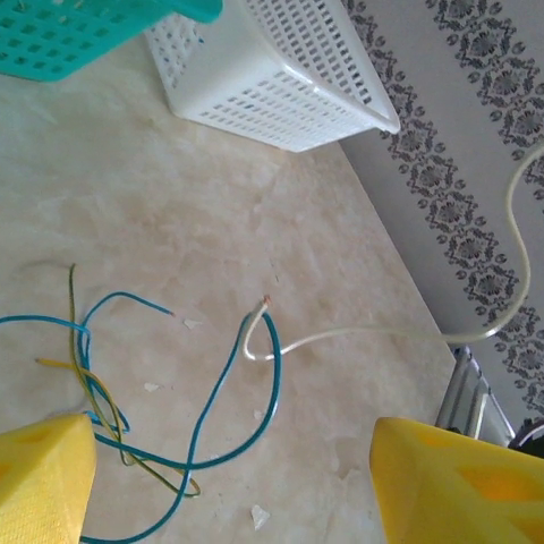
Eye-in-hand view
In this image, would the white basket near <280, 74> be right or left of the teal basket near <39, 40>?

right

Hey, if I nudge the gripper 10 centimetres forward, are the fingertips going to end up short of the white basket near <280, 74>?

yes

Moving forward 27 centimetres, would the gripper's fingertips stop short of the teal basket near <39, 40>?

no

